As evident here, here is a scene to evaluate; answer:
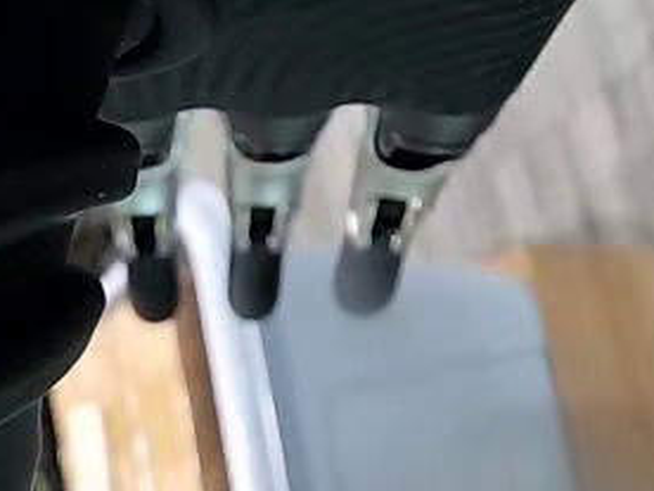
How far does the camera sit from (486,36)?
10.3cm

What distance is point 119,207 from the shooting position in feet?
0.483

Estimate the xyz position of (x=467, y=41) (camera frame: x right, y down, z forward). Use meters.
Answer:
(0.017, -0.025, 0.103)

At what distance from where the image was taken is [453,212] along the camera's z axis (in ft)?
2.960

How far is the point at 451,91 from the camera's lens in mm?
115

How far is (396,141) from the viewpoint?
0.137 m

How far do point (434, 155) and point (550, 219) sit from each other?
68.9 centimetres

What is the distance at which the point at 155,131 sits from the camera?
0.124 meters

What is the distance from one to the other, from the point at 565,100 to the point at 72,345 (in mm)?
780

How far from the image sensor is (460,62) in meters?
0.108

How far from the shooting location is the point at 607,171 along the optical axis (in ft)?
2.493

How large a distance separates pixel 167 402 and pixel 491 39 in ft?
1.194

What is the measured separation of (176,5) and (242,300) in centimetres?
12.2

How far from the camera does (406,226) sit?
0.547ft

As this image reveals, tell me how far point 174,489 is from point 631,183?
1.708 ft

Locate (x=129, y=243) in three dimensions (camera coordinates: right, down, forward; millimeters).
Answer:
(-43, -1, 155)

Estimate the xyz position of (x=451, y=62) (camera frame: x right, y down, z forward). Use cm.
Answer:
(1.5, -2.3, 10.7)

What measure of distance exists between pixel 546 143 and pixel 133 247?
2.324 ft
